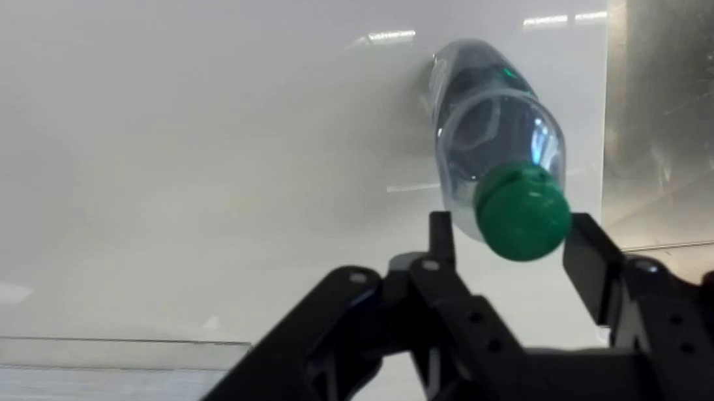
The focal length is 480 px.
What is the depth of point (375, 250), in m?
0.41
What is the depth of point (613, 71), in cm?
52.5
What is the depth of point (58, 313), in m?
0.42
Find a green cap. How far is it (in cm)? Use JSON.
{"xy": [523, 217], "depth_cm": 15.0}
